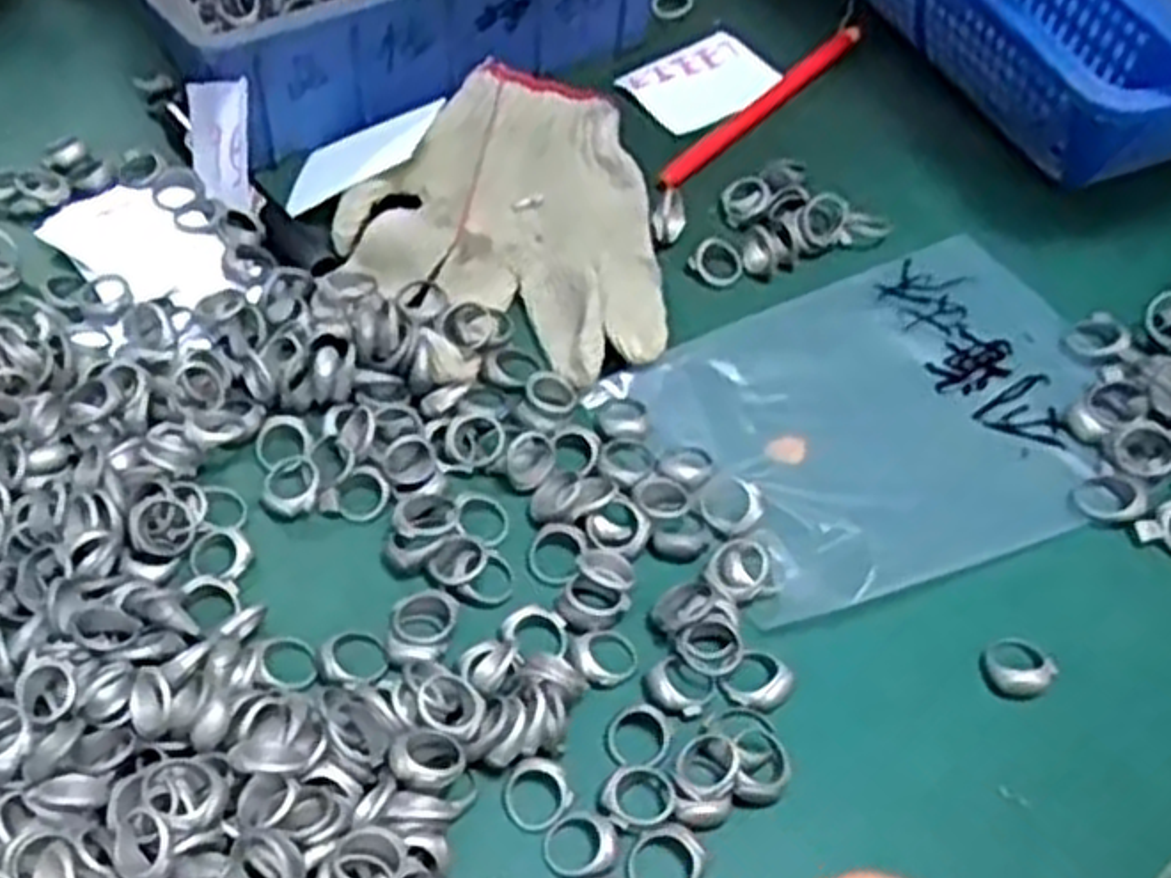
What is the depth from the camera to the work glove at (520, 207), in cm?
53.1
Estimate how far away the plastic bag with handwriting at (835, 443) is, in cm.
48.0
